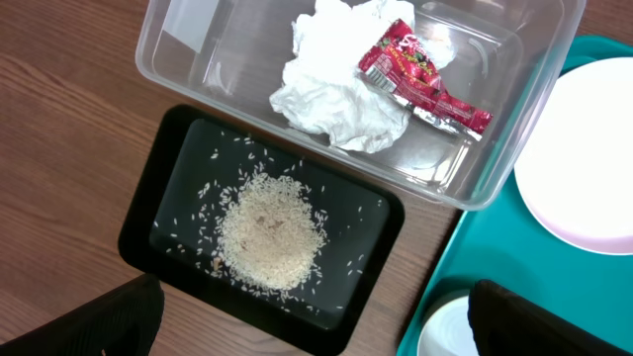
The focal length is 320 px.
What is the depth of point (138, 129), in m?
0.386
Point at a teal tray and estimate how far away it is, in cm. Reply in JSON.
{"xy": [501, 250], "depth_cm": 33.7}
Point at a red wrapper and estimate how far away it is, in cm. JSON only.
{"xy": [397, 65], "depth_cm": 31.2}
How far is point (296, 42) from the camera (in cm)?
32.6
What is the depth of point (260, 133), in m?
0.362
